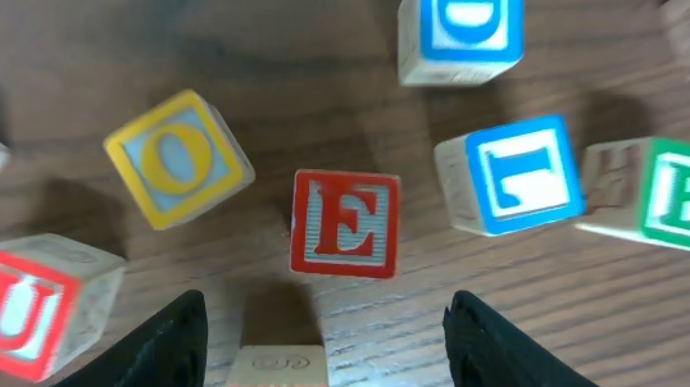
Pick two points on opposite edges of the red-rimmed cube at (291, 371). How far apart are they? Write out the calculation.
True size ≈ 2.9 cm
Edge pixels: (230, 371), (327, 371)
Size in pixels = 327 − 230 = 97 px
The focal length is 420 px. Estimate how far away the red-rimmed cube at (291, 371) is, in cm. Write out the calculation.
Distance = focal length × true size / size in pixels = 420 × 2.9 / 97 = 12.6 cm
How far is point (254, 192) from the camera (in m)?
0.145
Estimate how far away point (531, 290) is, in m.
0.145
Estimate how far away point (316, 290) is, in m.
0.144
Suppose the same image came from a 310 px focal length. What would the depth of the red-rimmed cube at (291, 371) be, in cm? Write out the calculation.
Distance = focal length × true size / size in pixels = 310 × 2.9 / 97 = 9.3 cm
